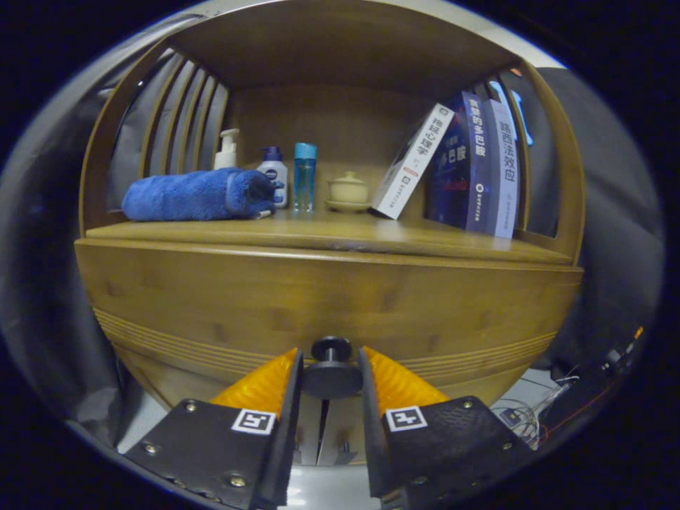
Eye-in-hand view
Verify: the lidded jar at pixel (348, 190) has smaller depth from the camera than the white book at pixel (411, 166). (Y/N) N
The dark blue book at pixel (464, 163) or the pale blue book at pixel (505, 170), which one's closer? pale blue book
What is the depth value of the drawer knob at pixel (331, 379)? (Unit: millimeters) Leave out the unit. 111
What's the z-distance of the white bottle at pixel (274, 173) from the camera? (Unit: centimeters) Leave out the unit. 38.6
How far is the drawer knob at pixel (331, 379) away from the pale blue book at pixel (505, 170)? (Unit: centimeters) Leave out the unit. 34.2
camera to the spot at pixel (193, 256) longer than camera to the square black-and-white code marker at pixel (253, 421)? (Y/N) Y
